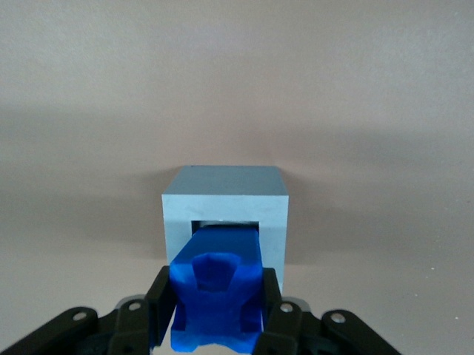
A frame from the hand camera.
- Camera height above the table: 26.3 cm
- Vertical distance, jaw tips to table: 13.0 cm
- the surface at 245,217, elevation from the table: 7.9 cm
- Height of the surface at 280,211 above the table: 7.9 cm
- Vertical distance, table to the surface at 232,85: 0.0 cm
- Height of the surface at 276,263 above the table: 7.6 cm
